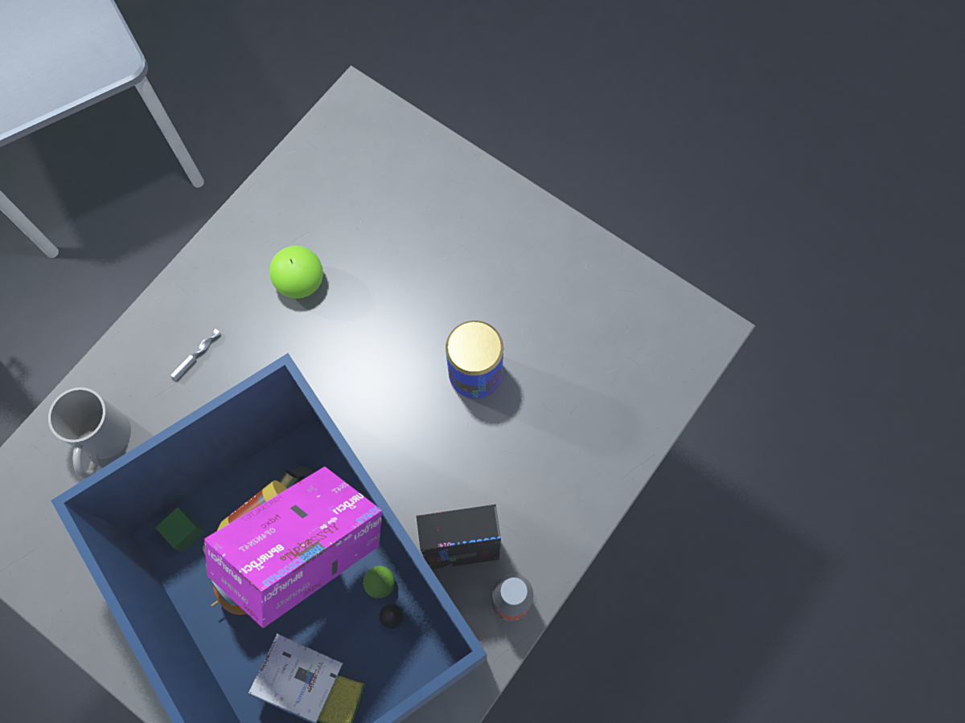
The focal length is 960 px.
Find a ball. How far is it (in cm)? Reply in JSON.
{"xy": [379, 582], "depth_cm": 119.2}
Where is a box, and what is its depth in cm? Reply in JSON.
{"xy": [292, 545], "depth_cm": 98.3}
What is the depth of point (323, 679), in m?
1.14
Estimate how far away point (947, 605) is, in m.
2.03
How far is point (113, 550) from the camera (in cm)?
111.7
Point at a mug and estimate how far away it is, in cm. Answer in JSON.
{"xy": [83, 420], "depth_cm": 129.8}
